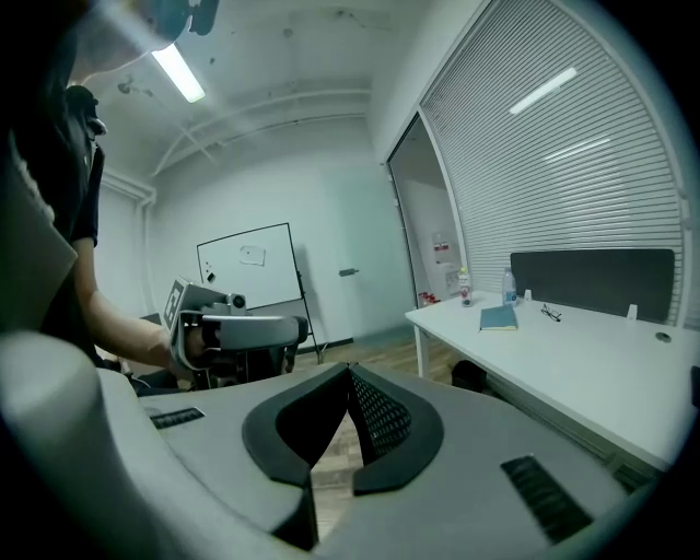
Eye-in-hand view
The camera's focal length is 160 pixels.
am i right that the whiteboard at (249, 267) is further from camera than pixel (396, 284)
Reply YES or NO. NO
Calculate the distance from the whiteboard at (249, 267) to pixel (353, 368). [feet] It comes to 6.5 feet.
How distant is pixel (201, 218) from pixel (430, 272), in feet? It comes to 11.3 feet.
